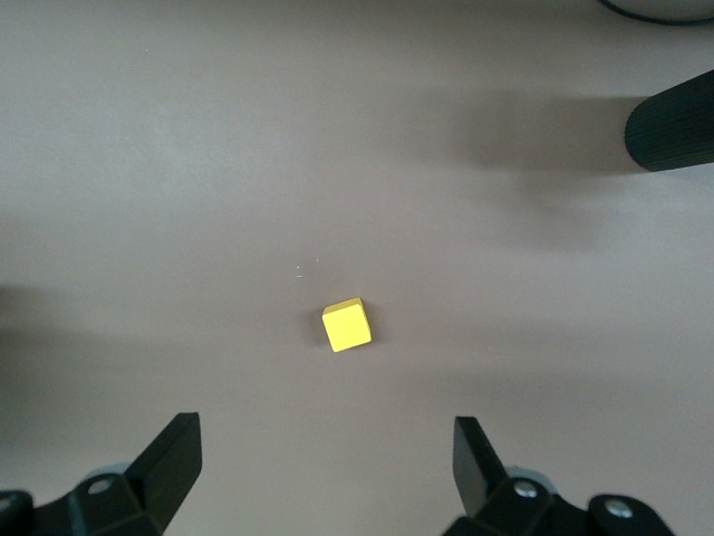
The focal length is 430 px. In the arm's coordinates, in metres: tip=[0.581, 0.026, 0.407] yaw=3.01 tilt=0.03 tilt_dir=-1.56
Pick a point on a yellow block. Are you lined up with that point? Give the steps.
Yellow block: at (346, 318)
Where the gripper would land: (350, 289)
Offset right in the picture ~ -0.004 m
Offset up in the picture ~ -0.031 m
Picture right, in the arm's axes = (cos(yaw), sin(yaw)) = (cos(3.01), sin(3.01)) = (-0.991, 0.131)
Picture up, in the arm's axes = (-sin(yaw), cos(yaw)) = (-0.131, -0.991)
Move = offset right * picture right + offset up * picture up = -0.004 * (-0.991, 0.131) + (-0.031) * (-0.131, -0.991) = (0.008, 0.030) m
Goal = tip + move = (0.581, 0.026) + (0.008, 0.030) = (0.589, 0.056) m
Length of the move = sqrt(0.008**2 + 0.030**2) = 0.031 m
Lined up (within 0.02 m)? 0.031 >= 0.02, so no
